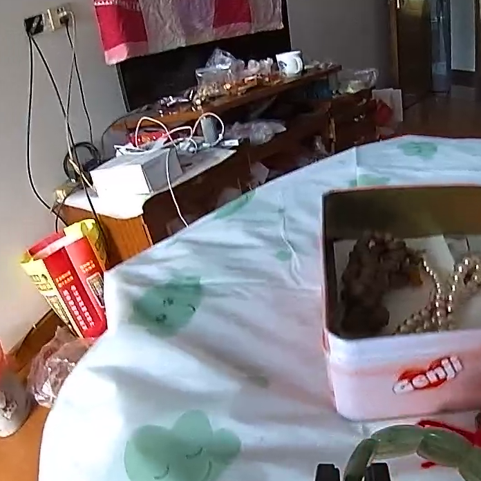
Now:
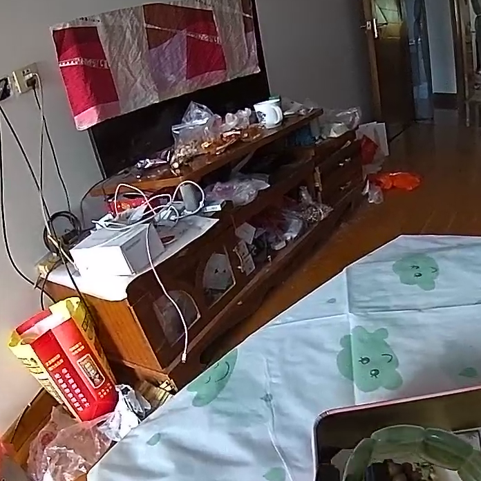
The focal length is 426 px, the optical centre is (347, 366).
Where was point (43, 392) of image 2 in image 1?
[50, 313]
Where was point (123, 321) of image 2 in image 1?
[136, 241]
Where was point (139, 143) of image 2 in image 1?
[163, 84]
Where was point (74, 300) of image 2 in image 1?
[89, 222]
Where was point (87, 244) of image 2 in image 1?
[108, 165]
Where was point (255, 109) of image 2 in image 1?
[277, 59]
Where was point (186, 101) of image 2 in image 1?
[212, 48]
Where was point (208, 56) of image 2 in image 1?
[235, 8]
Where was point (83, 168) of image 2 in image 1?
[108, 105]
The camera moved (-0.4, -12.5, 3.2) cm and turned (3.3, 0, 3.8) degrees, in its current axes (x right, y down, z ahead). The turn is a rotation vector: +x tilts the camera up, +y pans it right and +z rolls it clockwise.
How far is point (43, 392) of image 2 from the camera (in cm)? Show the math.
Match in image 1: (50, 313)
Lens distortion: too large to triangulate
Estimated depth: about 115.4 cm
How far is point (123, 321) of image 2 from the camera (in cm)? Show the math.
Match in image 1: (136, 241)
Lens distortion: too large to triangulate
Estimated depth: about 102.1 cm
